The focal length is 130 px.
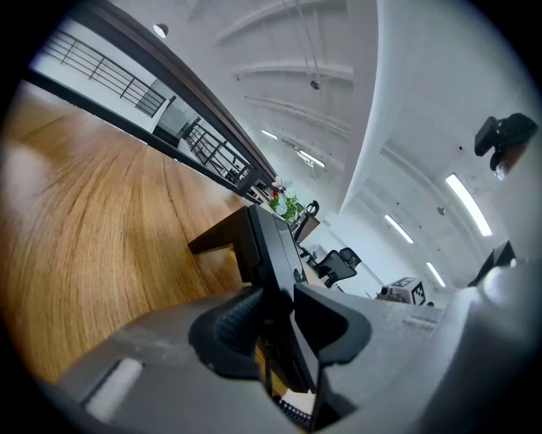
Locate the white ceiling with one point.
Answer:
(339, 77)

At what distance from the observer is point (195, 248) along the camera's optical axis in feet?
0.496

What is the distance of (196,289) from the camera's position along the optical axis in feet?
0.384

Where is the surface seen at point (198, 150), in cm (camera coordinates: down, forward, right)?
(-243.3, 384.9, -266.1)

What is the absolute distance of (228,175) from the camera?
3.340m

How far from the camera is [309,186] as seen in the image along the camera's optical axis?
4986 millimetres

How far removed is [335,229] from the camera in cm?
460.8

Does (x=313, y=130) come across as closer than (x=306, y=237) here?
Yes

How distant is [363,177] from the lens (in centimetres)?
303.3

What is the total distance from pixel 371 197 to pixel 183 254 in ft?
16.852

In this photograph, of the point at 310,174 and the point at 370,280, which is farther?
the point at 310,174

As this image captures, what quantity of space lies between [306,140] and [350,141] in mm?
2984

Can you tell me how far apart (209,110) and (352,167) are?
2252 millimetres

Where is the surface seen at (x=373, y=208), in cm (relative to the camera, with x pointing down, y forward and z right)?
(-40.0, 403.0, 366.8)

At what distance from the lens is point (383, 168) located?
2590mm

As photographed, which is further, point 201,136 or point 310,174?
point 310,174

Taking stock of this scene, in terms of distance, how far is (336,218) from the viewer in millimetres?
4689

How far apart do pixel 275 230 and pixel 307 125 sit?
4.303m
